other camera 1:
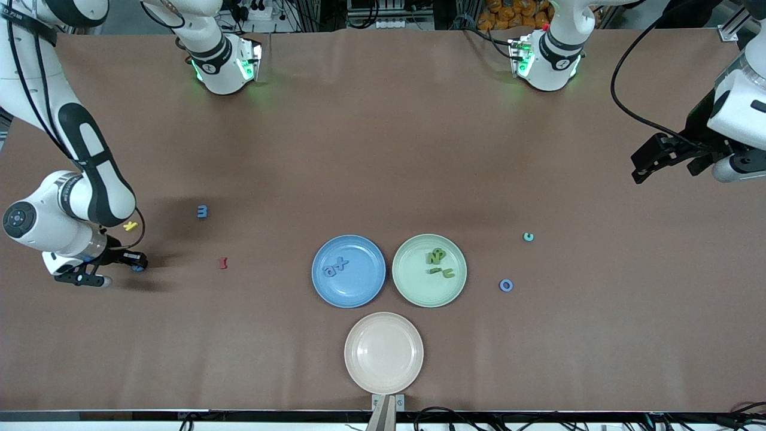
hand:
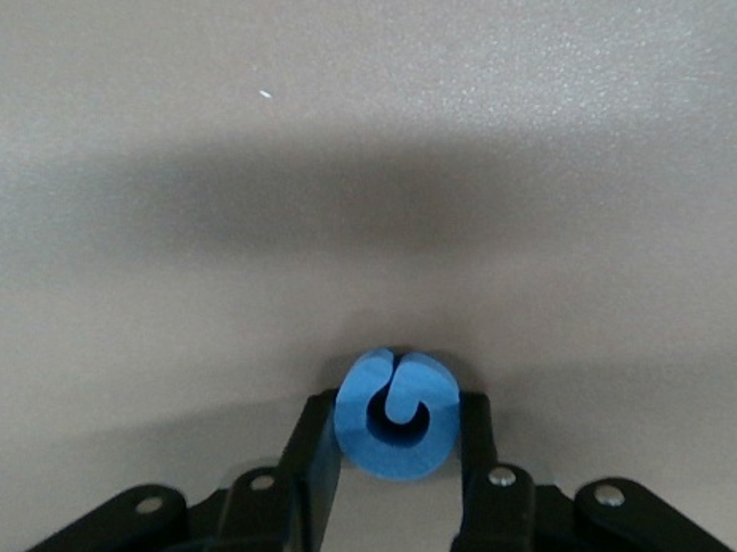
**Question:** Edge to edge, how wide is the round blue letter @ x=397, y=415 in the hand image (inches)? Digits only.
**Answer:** 1.1

